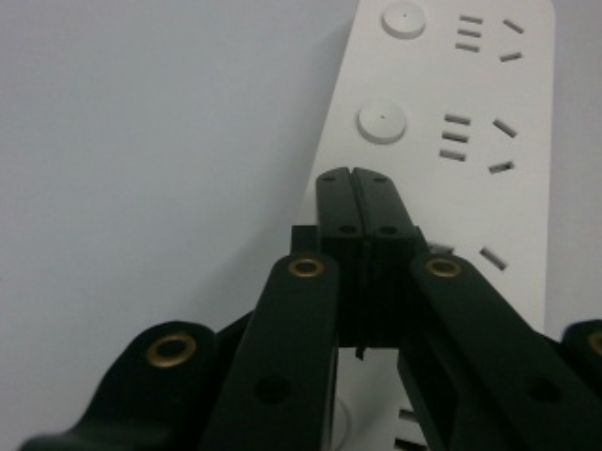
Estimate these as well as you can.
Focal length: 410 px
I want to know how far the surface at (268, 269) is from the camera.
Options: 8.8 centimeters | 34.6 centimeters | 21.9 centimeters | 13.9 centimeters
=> 13.9 centimeters
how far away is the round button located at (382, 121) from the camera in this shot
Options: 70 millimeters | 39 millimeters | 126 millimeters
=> 126 millimeters
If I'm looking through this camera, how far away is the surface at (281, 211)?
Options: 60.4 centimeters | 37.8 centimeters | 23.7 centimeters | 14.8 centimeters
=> 14.8 centimeters
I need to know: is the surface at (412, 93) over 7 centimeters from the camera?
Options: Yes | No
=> Yes
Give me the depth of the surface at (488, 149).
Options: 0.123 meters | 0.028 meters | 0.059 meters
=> 0.123 meters
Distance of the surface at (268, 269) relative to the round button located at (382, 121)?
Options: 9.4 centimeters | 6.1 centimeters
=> 6.1 centimeters
